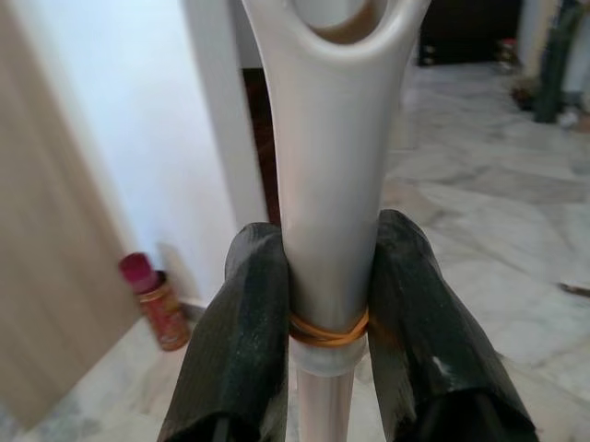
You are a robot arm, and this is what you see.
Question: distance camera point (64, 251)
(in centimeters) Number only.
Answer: 92.4

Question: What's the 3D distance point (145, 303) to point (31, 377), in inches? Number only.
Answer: 11.7

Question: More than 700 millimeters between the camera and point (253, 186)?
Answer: yes

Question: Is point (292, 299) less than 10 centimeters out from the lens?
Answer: yes

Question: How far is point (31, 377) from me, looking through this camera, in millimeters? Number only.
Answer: 889

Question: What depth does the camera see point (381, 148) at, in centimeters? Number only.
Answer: 6.7

